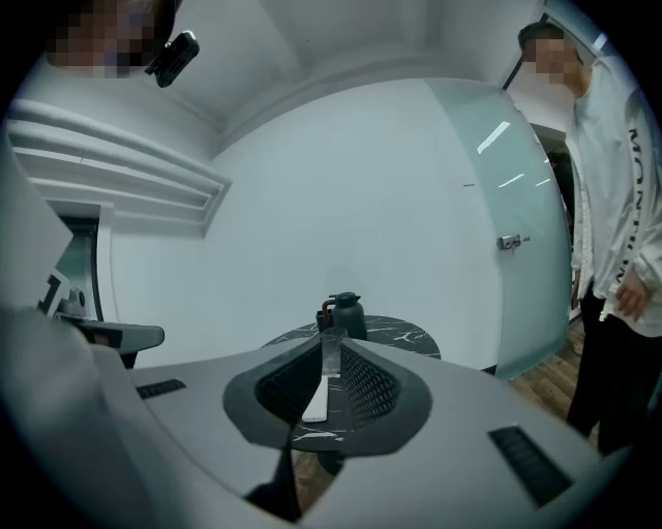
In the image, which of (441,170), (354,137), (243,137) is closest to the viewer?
(441,170)

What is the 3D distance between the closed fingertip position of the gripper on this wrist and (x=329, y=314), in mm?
625

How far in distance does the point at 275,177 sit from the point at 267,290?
906mm

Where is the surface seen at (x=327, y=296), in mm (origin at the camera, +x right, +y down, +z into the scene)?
(-28, 223, 1035)

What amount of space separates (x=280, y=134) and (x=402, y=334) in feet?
5.485

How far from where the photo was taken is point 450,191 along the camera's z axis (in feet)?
2.586

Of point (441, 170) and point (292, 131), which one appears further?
point (292, 131)

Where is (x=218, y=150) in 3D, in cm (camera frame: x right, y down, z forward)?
(-138.0, -138.1, 141.4)

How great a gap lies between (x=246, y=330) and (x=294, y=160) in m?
1.506

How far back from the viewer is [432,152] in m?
0.797

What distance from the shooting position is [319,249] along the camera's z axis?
3.403 feet

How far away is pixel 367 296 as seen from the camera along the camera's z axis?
96.2 cm

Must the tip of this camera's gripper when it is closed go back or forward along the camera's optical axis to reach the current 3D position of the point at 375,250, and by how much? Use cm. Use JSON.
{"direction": "forward", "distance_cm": 83.1}

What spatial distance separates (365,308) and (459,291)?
61.1 cm

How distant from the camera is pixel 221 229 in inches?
51.01

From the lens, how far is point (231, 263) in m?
1.270

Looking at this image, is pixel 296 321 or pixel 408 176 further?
pixel 296 321

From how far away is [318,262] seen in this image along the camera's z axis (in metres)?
1.044

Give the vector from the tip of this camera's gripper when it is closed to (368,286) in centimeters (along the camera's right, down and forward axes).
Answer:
(24.0, 9.7, 85.1)

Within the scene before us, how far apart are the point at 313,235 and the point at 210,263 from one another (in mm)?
1175

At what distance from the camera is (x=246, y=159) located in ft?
3.911

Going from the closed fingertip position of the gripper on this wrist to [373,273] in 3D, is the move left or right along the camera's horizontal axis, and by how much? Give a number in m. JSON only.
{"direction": "right", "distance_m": 0.270}

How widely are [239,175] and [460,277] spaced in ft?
6.339

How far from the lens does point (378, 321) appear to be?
0.799 meters

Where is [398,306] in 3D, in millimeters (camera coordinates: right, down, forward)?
(419, 271, 911)

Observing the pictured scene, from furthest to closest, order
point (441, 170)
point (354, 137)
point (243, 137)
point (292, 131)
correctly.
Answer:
point (243, 137), point (292, 131), point (354, 137), point (441, 170)
